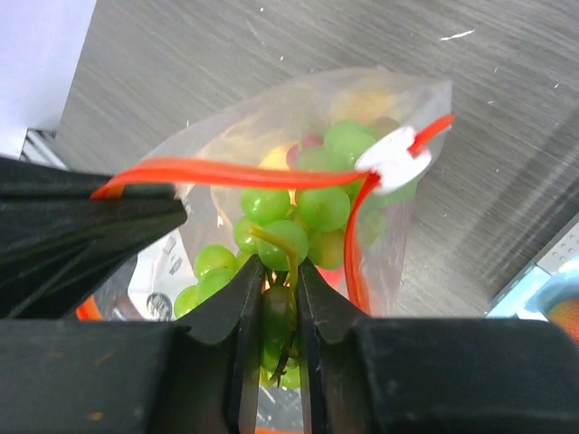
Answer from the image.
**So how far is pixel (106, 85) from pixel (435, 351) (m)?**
Estimated: 0.547 m.

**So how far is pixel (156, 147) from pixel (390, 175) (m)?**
Estimated: 0.377 m.

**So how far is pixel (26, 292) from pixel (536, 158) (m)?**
Estimated: 0.326 m.

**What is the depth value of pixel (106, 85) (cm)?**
Looks like 47.5 cm.

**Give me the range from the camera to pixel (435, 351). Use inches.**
Approximately 1.3 in.

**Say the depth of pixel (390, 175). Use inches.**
That's 5.4 in.

